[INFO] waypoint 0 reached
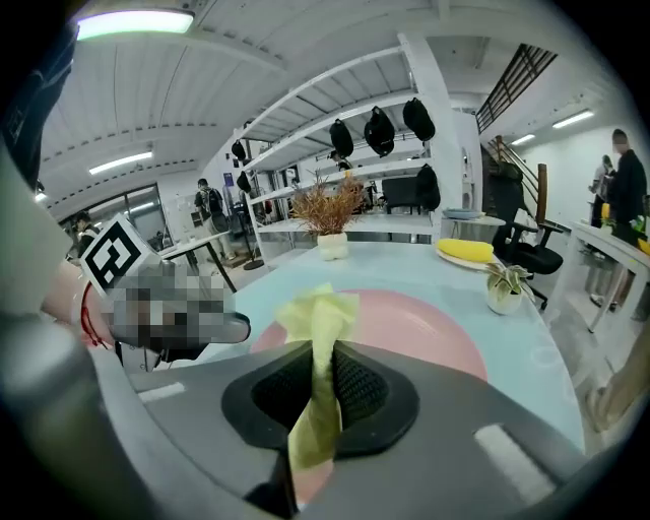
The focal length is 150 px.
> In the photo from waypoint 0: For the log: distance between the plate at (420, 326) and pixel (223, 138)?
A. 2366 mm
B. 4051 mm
B
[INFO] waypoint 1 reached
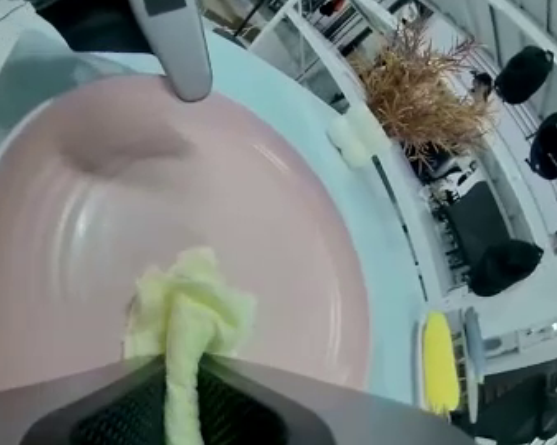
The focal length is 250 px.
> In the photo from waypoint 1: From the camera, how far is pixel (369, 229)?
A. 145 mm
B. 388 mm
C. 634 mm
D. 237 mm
B
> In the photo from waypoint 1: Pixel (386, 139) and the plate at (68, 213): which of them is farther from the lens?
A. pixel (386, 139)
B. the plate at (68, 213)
A
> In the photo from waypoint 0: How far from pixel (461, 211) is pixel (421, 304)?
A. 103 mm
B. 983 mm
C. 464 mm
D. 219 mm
B
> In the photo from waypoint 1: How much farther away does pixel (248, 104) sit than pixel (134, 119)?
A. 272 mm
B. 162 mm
B
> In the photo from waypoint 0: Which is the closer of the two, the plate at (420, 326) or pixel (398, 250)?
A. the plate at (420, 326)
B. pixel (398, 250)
A
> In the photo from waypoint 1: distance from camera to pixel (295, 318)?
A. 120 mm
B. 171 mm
B
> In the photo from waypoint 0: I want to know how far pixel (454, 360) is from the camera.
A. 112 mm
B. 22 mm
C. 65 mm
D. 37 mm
A
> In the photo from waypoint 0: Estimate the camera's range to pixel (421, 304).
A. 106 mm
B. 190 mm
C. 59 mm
B
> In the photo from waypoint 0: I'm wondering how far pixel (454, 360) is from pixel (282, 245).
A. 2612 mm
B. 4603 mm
A
